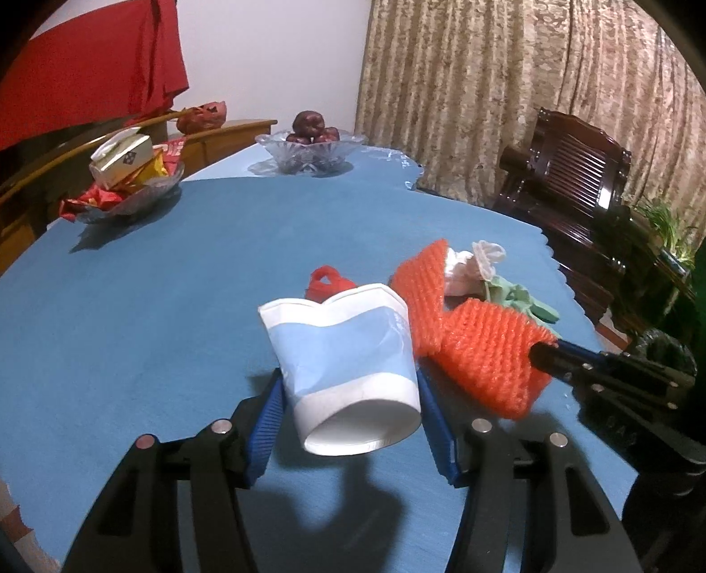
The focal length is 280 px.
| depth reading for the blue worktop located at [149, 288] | 26.0 centimeters |
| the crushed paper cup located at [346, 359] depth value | 10.6 centimeters |
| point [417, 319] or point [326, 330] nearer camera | Point [326, 330] |
